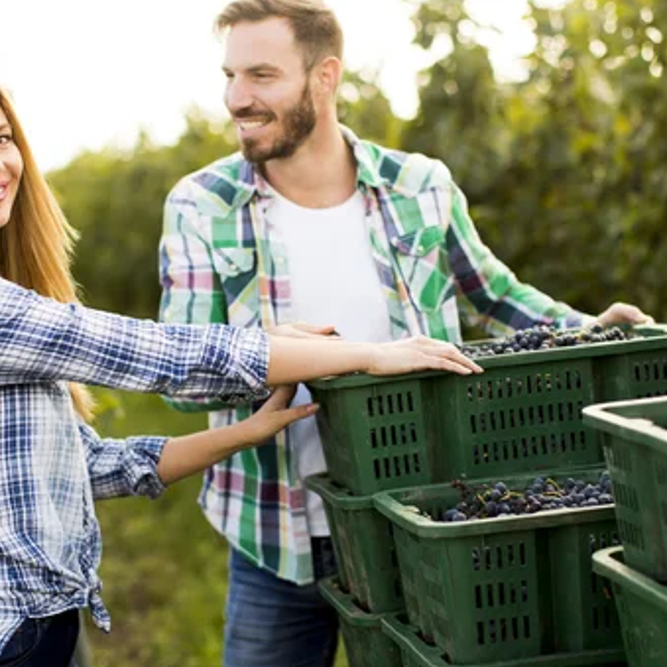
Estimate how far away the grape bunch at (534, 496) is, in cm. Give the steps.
Opposite edges: (441, 511), (613, 499)
True size: about 31.3 cm
Apparent size = sqrt((613 - 441)^2 + (511 - 499)^2) = 172 px
Focal length: about 1500 px
Distance = focal length * true size / apparent size = 1500 * 31.3 / 172 = 273.0 cm
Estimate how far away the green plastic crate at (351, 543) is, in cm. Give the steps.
Opposite edges: (326, 473), (370, 612)
True size: about 29.2 cm
Apparent size = sqrt((370 - 326)^2 + (612 - 473)^2) = 146 px
Distance = focal length * true size / apparent size = 1500 * 29.2 / 146 = 300.0 cm
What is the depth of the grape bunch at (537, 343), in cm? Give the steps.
Opposite edges: (461, 348), (631, 329)
True size: about 34.7 cm
Apparent size = sqrt((631 - 461)^2 + (348 - 329)^2) = 171 px
Distance = focal length * true size / apparent size = 1500 * 34.7 / 171 = 304.4 cm
